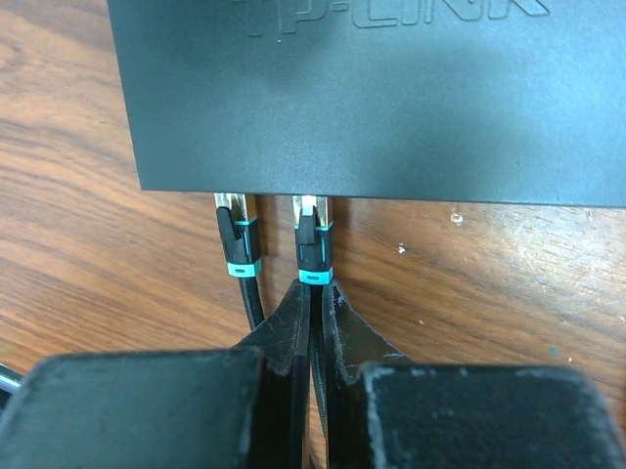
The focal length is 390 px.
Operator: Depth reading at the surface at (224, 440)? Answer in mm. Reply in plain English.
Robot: Its depth is about 30 mm.
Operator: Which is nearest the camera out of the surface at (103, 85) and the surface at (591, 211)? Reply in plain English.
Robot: Looks like the surface at (591, 211).
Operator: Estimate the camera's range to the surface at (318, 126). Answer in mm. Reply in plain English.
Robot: Somewhere near 102 mm.
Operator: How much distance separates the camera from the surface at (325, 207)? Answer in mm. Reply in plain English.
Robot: I'd say 123 mm.
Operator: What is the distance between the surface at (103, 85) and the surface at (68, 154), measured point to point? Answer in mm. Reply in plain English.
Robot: roughly 37 mm
